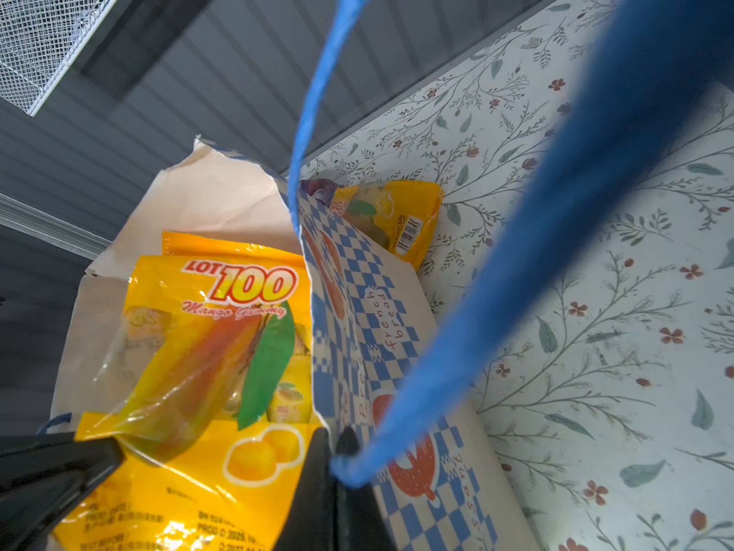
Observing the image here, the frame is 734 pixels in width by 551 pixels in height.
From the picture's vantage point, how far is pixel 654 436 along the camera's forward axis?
0.264 metres

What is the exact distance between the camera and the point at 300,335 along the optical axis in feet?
0.535

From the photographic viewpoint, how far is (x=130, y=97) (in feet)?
1.614

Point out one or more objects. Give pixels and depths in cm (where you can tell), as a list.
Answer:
- yellow mango gummy packet (221, 333): 15.5 cm
- blue cord handle (531, 247)

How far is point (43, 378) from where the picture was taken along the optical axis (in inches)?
24.15

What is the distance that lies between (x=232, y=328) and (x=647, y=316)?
336 millimetres

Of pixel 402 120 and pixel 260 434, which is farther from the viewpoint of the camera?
pixel 402 120

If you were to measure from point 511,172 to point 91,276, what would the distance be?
447mm

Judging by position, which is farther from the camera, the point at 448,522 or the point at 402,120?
the point at 402,120

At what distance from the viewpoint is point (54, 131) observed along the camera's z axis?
20.16 inches

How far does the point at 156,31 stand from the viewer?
422 millimetres

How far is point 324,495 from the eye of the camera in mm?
67

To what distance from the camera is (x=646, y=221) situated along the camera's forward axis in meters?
0.315

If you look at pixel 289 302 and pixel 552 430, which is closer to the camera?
pixel 289 302

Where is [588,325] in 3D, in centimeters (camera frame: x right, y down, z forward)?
(20.1, 4.3, 30.7)

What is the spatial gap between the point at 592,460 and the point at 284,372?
271mm

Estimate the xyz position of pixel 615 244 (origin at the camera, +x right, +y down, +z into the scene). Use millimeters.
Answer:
(234, -29, 320)

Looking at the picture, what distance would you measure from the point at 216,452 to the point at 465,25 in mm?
619
